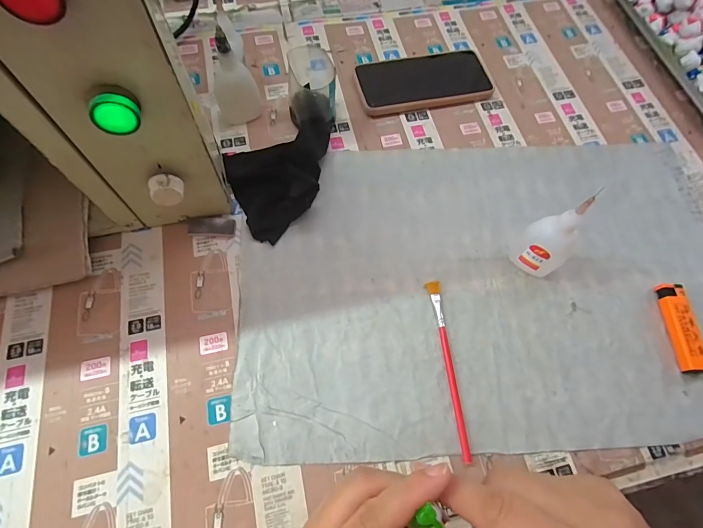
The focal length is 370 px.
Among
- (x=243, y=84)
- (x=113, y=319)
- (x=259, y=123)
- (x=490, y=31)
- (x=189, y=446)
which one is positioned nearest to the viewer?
(x=189, y=446)

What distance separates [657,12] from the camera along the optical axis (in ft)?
1.628

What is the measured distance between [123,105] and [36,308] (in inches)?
8.46

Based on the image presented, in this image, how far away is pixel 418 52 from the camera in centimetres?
48.6

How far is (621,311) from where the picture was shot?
35.4 centimetres

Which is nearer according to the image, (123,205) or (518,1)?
(123,205)

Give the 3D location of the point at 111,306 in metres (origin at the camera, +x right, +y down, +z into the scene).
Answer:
(-0.214, 0.038, 0.333)

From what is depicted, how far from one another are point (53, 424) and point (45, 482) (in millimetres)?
40

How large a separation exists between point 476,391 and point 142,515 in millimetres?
272

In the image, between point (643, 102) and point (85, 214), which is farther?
point (643, 102)

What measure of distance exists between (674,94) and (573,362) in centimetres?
38.2

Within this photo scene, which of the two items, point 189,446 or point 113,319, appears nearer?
point 189,446

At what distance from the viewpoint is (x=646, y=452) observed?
302mm

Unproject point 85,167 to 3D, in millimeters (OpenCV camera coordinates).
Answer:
(-202, -73, 283)

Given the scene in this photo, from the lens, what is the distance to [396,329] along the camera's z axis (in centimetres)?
33.6

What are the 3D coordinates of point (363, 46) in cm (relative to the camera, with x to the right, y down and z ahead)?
(1.5, -28.3, 48.7)

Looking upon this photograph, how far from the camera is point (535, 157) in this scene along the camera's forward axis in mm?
424

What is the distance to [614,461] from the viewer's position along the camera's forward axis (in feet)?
0.980

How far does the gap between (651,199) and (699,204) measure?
4.9 cm

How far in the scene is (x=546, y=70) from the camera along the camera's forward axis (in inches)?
18.86

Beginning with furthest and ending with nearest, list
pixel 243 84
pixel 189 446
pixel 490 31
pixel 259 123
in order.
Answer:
pixel 490 31, pixel 259 123, pixel 243 84, pixel 189 446

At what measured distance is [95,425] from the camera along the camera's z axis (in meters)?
0.293

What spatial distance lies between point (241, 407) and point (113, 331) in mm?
132
